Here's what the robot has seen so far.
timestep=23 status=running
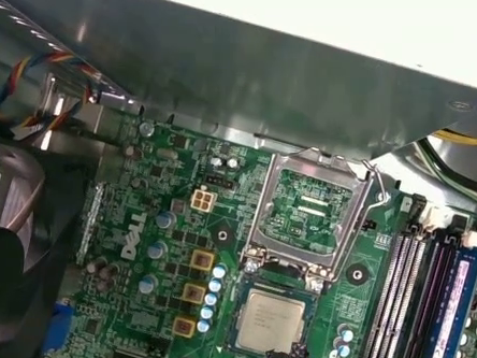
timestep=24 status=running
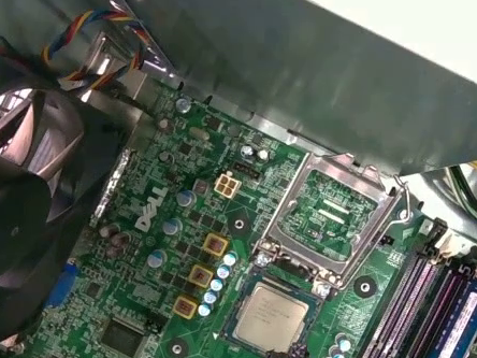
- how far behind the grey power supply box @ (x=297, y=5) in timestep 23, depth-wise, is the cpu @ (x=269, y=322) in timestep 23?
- 12.9 centimetres.
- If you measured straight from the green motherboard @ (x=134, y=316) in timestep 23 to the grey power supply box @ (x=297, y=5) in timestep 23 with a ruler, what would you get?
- Roughly 19.1 centimetres in a straight line.
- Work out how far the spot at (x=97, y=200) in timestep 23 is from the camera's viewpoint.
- 23.5 centimetres, roughly.
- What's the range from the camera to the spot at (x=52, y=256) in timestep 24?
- Its depth is about 17.8 centimetres.
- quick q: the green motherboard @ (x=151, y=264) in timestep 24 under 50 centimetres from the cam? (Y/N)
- Y
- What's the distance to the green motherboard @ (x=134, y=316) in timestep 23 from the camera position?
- 22.9 centimetres from the camera.
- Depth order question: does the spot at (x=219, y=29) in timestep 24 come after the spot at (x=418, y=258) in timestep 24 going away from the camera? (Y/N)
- N
